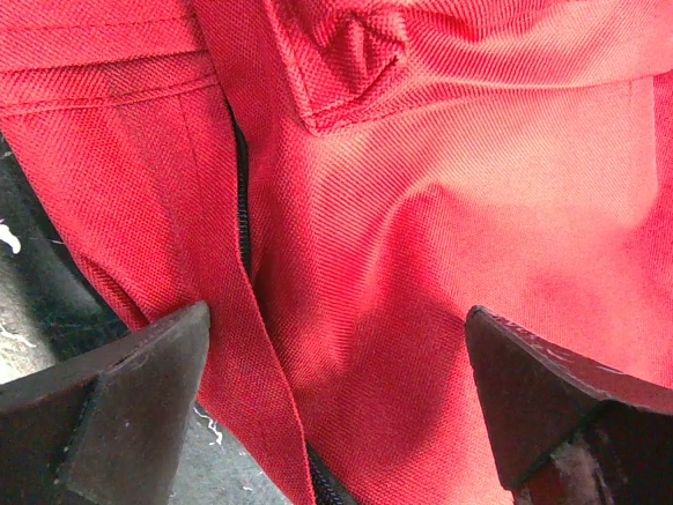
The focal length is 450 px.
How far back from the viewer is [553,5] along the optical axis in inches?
5.33

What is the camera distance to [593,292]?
0.637ft

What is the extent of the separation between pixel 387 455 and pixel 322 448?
0.022 metres

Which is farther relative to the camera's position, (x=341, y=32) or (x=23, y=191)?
(x=23, y=191)

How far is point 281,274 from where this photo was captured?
14.1 centimetres

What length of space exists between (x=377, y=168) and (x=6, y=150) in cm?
11.9

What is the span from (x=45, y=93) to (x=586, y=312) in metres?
0.211

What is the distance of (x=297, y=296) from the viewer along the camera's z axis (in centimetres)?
14.0

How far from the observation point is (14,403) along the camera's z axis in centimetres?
6.8

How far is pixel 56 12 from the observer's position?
12.0 centimetres

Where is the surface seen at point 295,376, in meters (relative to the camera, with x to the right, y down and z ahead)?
(-0.013, 0.040, 0.145)

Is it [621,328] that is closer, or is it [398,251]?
[398,251]

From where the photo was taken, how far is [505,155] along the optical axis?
16.6 centimetres

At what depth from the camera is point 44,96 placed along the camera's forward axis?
122 mm

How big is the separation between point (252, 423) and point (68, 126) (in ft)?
0.342

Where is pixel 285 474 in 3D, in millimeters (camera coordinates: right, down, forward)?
(-16, 70, 140)

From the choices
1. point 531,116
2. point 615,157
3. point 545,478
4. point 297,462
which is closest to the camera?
point 545,478

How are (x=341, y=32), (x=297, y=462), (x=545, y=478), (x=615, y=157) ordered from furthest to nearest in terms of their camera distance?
(x=615, y=157)
(x=297, y=462)
(x=341, y=32)
(x=545, y=478)

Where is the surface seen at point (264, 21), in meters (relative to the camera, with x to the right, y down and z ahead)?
(-0.018, -0.058, 0.112)

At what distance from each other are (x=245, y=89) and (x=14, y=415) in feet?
0.327

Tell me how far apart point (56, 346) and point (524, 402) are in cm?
14.6

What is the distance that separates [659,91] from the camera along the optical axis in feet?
0.678
